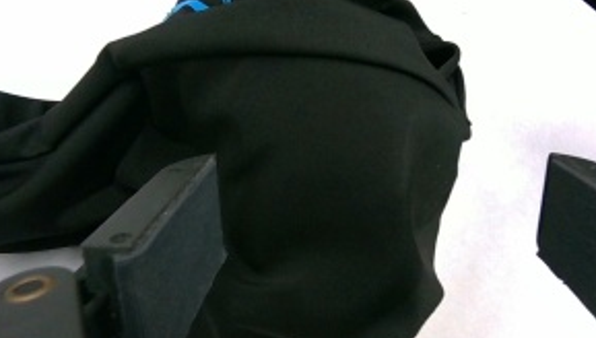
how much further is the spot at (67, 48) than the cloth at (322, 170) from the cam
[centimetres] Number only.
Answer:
9.6
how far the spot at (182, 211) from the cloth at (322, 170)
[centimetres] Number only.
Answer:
4.3
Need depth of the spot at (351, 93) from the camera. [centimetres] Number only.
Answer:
11.5
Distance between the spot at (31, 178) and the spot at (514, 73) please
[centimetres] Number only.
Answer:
29.3
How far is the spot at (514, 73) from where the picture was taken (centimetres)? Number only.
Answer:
30.3
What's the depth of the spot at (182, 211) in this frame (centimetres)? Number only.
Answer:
8.0
